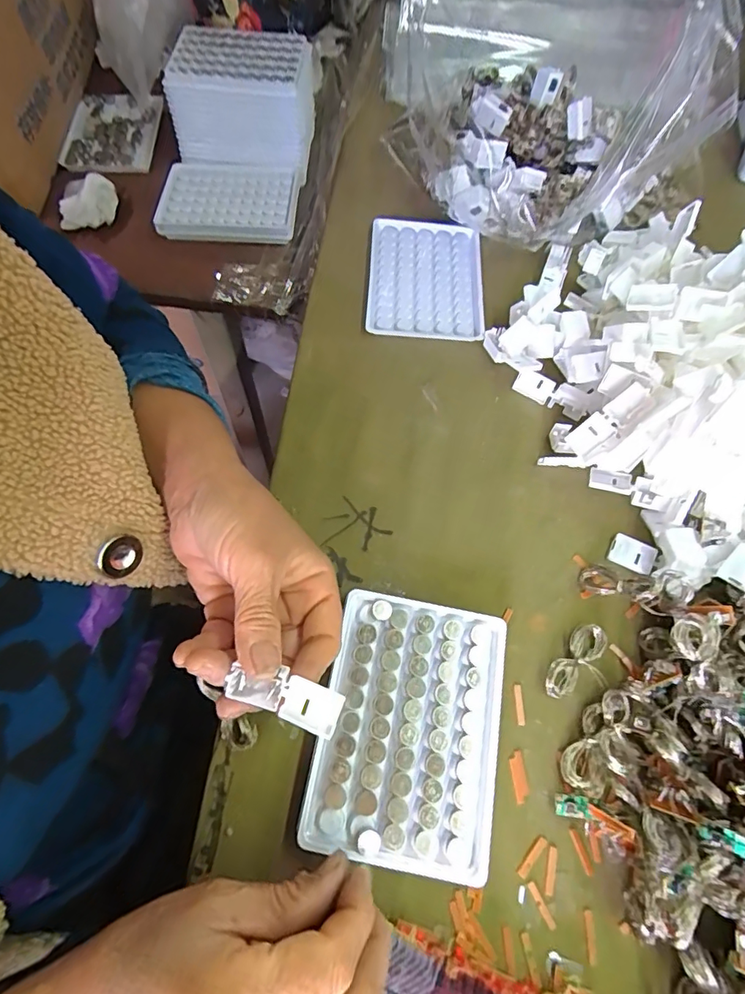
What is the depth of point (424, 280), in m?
0.404
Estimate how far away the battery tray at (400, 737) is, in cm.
26.6
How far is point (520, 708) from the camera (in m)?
0.282
